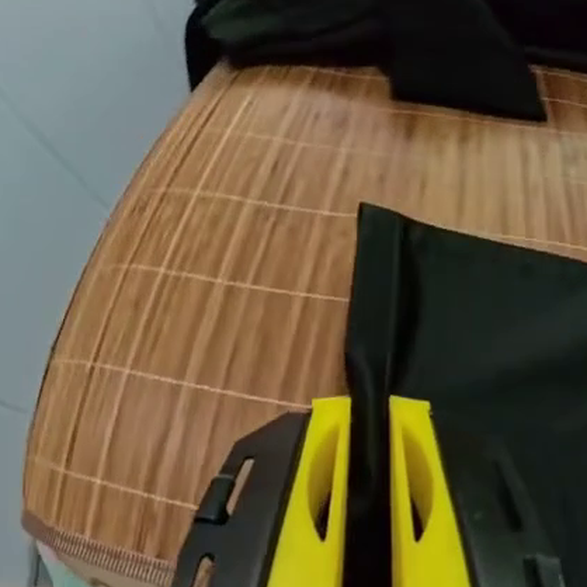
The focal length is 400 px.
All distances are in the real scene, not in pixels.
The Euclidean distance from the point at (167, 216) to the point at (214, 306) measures 8.3 centimetres.
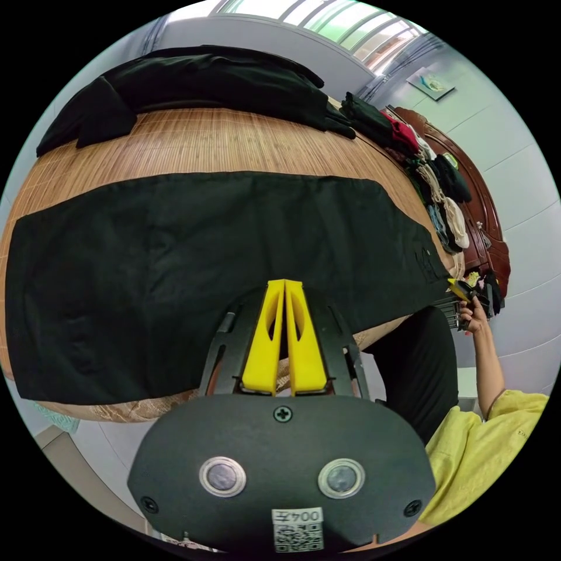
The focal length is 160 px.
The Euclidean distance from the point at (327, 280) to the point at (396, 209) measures 36.5 centimetres.
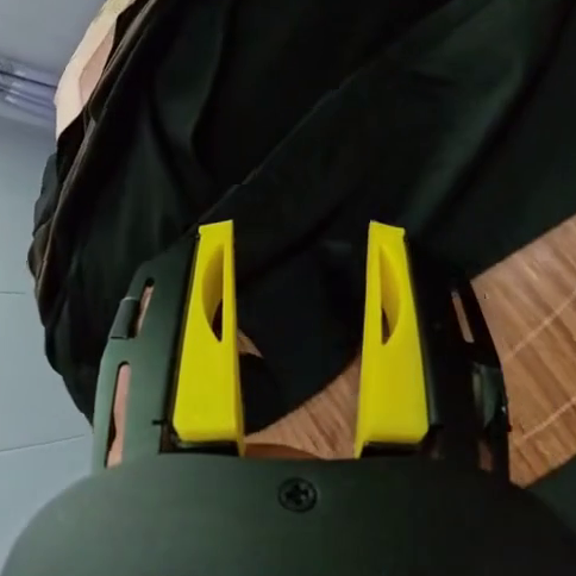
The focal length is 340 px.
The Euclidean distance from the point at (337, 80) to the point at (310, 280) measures 17.0 centimetres.
